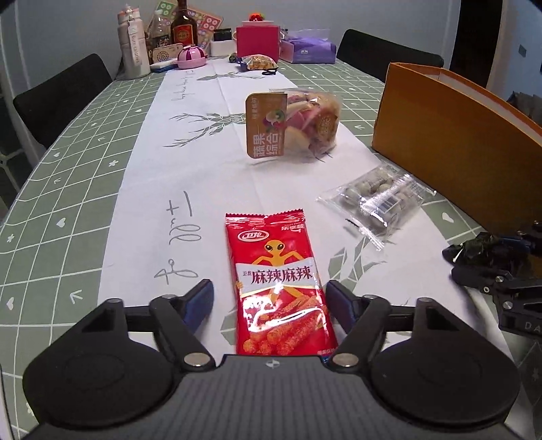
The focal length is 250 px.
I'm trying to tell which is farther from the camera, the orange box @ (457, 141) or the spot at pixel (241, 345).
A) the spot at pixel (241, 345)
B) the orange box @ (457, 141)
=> B) the orange box @ (457, 141)
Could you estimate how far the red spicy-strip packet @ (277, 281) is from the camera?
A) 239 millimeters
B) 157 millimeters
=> B) 157 millimeters
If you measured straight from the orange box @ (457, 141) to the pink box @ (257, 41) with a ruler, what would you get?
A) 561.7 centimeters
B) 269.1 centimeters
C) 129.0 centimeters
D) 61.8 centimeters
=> D) 61.8 centimeters
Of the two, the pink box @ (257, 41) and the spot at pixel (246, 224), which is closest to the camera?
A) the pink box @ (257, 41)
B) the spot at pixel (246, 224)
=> B) the spot at pixel (246, 224)
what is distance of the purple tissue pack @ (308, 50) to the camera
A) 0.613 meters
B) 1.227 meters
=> A) 0.613 meters
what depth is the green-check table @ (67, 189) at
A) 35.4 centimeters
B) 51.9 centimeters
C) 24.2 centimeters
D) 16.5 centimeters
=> C) 24.2 centimeters
